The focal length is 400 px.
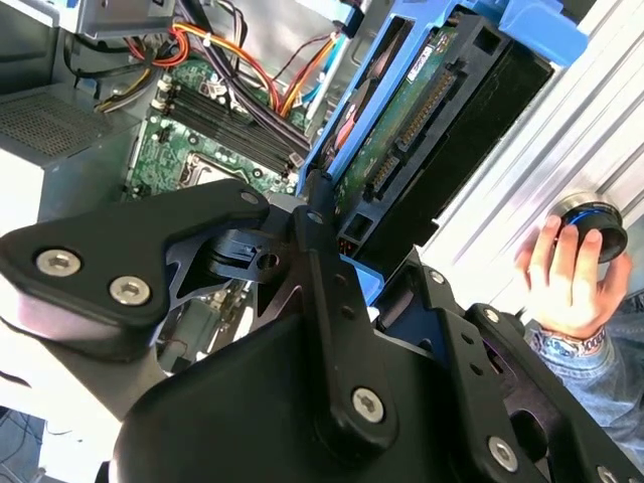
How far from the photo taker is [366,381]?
0.226ft

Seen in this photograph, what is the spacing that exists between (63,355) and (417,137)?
3.74 inches

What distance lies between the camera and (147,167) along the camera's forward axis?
1.440ft

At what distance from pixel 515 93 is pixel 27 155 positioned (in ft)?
1.093

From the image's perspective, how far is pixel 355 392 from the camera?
2.58 inches

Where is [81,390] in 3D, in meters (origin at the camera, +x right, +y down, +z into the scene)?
(-0.038, 0.024, 0.062)

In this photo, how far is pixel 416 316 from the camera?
116mm

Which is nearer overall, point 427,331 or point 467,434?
point 467,434

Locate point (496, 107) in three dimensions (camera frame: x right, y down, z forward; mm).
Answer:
(46, -34, 103)

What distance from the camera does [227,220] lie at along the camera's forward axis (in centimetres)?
9.9

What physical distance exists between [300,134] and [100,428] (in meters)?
0.296

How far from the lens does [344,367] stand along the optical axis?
0.069 metres

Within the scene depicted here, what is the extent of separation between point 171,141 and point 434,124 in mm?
373

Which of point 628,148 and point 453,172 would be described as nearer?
point 453,172

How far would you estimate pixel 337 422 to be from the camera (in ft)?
0.197

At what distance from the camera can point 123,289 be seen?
6.7cm

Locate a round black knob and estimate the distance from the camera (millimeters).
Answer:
(594, 215), 399 millimeters

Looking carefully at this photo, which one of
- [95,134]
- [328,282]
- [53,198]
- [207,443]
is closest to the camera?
[207,443]
